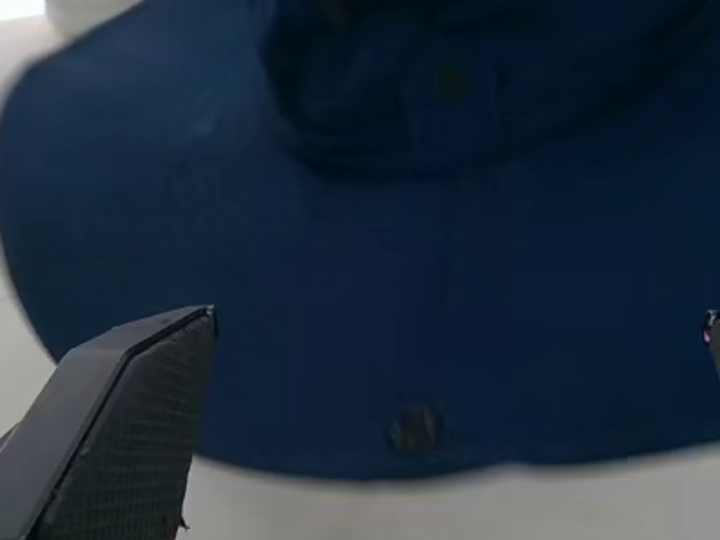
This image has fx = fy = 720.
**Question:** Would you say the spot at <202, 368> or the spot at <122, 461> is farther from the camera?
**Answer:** the spot at <202, 368>

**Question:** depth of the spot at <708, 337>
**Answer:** 10.5 cm

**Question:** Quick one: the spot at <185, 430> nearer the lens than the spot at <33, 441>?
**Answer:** no

